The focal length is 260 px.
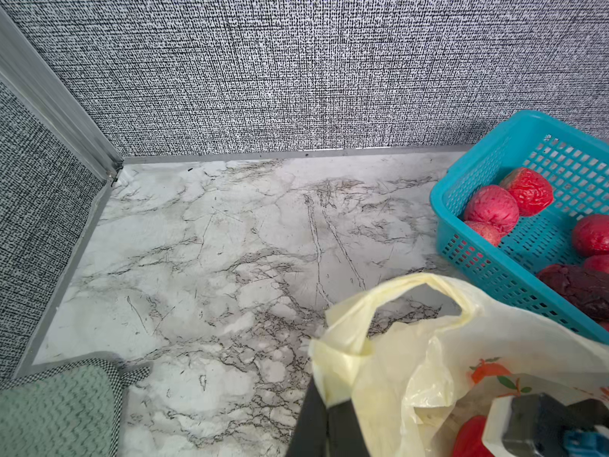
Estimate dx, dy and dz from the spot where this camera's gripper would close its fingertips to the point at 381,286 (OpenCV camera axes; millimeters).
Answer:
(28, -27, 19)

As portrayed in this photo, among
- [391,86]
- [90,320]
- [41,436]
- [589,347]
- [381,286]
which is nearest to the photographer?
[381,286]

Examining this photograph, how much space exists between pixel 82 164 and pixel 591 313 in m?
0.755

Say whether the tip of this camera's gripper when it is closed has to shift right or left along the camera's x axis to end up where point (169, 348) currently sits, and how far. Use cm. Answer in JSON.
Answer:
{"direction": "left", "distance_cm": 16.7}

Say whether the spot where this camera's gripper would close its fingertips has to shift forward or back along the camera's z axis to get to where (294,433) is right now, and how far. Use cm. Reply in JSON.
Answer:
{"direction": "back", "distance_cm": 3.0}

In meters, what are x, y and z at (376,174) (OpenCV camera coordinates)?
(0.128, -0.087, 0.440)

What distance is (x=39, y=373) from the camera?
0.312 m

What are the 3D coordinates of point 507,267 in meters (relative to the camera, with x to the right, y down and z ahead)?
(0.208, 0.038, 0.246)

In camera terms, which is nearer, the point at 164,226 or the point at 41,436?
the point at 41,436

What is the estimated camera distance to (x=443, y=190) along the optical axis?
0.293m

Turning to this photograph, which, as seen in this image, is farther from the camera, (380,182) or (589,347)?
(380,182)

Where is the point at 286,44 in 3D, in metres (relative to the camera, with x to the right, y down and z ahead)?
(-0.023, -0.248, 0.375)

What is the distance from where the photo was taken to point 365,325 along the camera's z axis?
10.1cm

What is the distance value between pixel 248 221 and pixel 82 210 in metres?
0.310

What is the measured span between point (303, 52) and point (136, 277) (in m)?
0.383

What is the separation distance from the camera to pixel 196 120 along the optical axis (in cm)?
46.2

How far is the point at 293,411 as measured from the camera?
0.276 meters

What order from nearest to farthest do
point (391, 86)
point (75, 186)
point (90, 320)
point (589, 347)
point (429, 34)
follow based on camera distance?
point (589, 347), point (90, 320), point (429, 34), point (391, 86), point (75, 186)

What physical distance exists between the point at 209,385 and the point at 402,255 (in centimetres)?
28.8

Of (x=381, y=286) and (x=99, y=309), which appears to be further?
(x=99, y=309)

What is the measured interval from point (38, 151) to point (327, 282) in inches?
18.38

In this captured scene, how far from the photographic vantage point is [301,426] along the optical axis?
0.065 meters

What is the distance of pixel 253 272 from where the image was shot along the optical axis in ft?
1.181

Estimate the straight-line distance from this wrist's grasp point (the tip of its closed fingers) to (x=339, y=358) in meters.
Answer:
0.012

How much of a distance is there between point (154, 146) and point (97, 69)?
125mm

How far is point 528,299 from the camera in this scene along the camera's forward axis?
0.254 meters

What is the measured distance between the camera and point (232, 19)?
1.160ft
